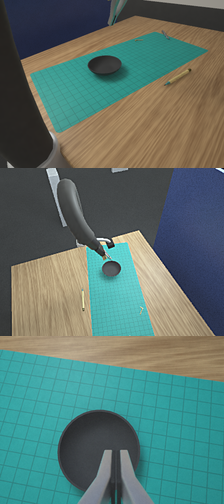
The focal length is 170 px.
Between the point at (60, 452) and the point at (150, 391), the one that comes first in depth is the point at (60, 452).
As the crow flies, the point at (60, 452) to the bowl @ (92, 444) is 4.9 cm.
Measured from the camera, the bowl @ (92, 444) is 25.9 cm away.
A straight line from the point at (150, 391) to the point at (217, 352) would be 14.1 cm long.
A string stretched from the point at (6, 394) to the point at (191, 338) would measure 34.4 cm.
